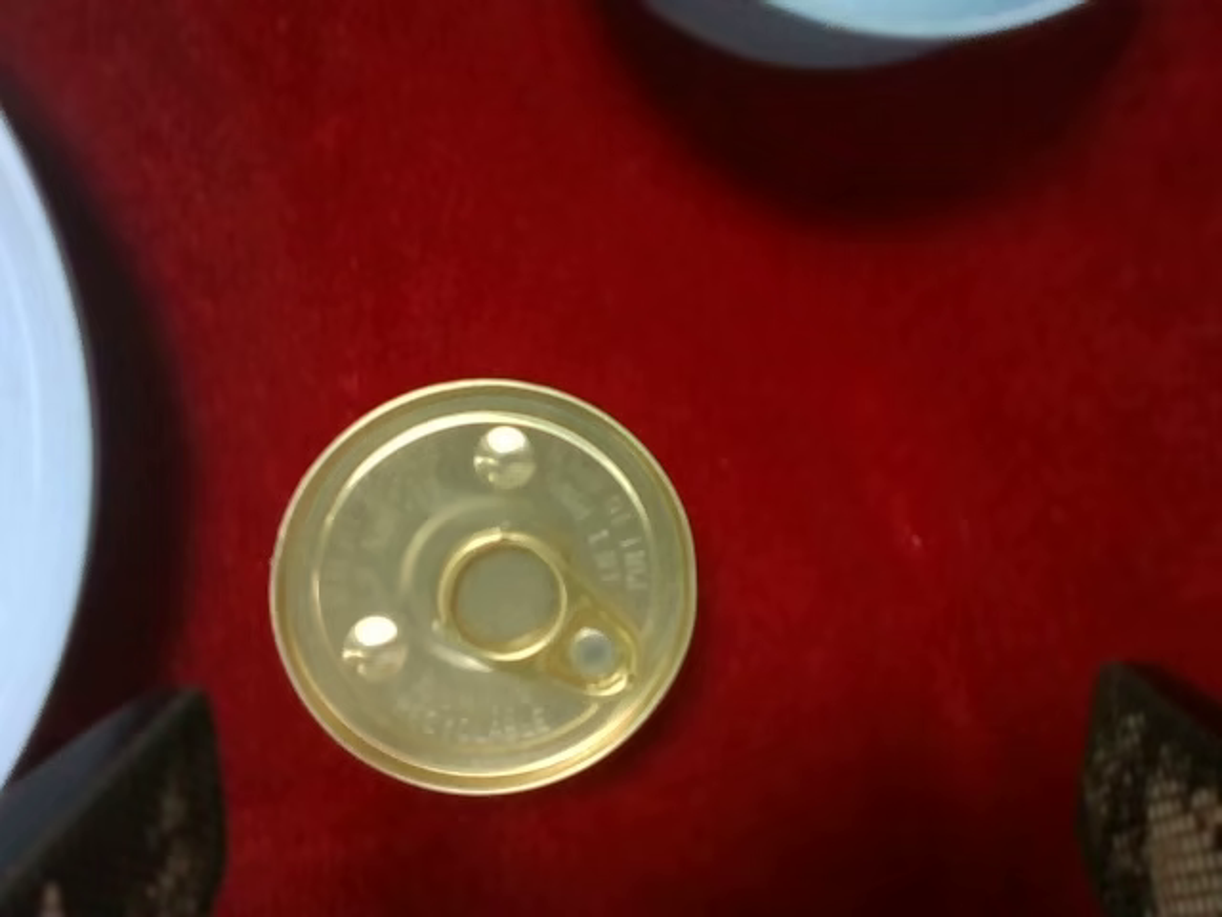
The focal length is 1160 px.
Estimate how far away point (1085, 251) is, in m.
0.230
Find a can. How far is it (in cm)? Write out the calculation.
Location: (485, 558)
Opposite edges: (270, 587), (695, 587)
Span in pixels = 695 - 270 = 425 px
True span ~ 6.6 cm
Depth = focal length * true span / span in pixels = 1160 * 6.6 / 425 = 18.0 cm
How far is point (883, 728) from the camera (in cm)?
23.5
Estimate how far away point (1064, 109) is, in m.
0.227
